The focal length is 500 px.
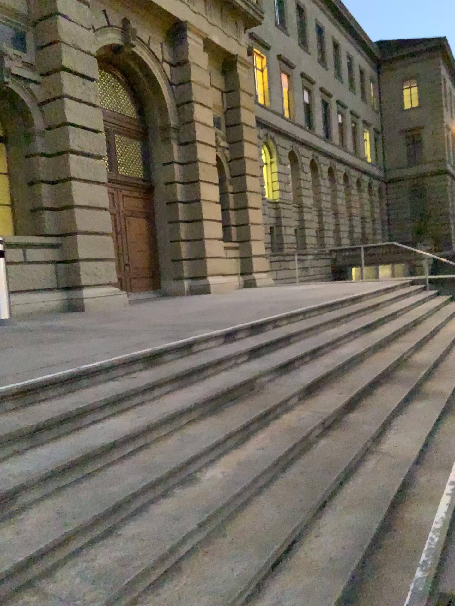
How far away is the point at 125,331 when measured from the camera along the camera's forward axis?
474 centimetres

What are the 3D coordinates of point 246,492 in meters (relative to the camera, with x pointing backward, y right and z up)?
(-2.80, 0.11, -1.09)

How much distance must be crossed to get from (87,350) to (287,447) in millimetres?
1752

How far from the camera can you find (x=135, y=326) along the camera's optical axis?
493 centimetres

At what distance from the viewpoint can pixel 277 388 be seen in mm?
4051

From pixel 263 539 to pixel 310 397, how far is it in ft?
6.23

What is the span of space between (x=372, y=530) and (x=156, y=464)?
122 cm

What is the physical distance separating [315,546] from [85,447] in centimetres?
128

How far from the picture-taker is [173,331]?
4.70m

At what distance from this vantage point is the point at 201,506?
2467 mm

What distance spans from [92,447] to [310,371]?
2262 millimetres

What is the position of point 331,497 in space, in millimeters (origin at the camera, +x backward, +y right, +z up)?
(-2984, 623, -1189)

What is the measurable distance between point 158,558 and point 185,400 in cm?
138

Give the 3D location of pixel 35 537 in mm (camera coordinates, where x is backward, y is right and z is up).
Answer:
(-1991, -754, -952)

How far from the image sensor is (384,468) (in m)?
3.42

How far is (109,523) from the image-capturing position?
227cm

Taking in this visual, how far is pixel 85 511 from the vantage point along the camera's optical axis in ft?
7.44

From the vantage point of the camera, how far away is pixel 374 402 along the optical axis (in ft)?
14.8
